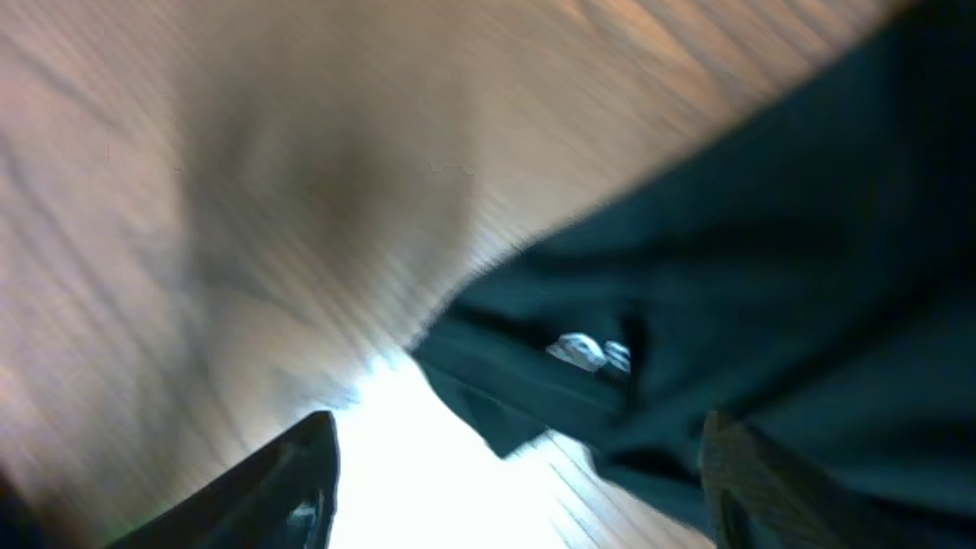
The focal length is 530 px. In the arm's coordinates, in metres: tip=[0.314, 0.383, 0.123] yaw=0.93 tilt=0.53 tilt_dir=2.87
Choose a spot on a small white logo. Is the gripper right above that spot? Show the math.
Small white logo: pixel (574, 349)
Spot straight below the gripper: (580, 362)
Error right in the picture ~ -0.003 m
Error up in the picture ~ 0.005 m
Picture right, in the arm's axes = (cos(yaw), sin(yaw)) = (cos(0.93), sin(0.93)) = (0.598, 0.802)
Picture up, in the arm's axes = (-sin(yaw), cos(yaw)) = (-0.802, 0.598)
Move = error right * picture right + error up * picture up = -0.003 * (0.598, 0.802) + 0.005 * (-0.802, 0.598) = (-0.006, 0.001) m
New position = tip + move = (0.314, 0.383) + (-0.006, 0.001) = (0.308, 0.384) m
Length of the move = sqrt((-0.006)**2 + 0.001**2) = 0.006 m
Lined up (within 0.02 m)? 0.006 < 0.02, so yes
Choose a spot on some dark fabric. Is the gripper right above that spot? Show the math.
Dark fabric: pixel (808, 277)
Spot straight below the gripper: (580, 362)
Error right in the picture ~ 0.086 m
Error up in the picture ~ 0.035 m
Picture right, in the arm's axes = (cos(yaw), sin(yaw)) = (cos(0.93), sin(0.93)) = (0.598, 0.802)
Picture up, in the arm's axes = (-sin(yaw), cos(yaw)) = (-0.802, 0.598)
Move = error right * picture right + error up * picture up = 0.086 * (0.598, 0.802) + 0.035 * (-0.802, 0.598) = (0.023, 0.090) m
New position = tip + move = (0.314, 0.383) + (0.023, 0.090) = (0.337, 0.473) m
Length of the move = sqrt(0.023**2 + 0.090**2) = 0.093 m
Lined up (within 0.02 m)? 0.093 >= 0.02, so no
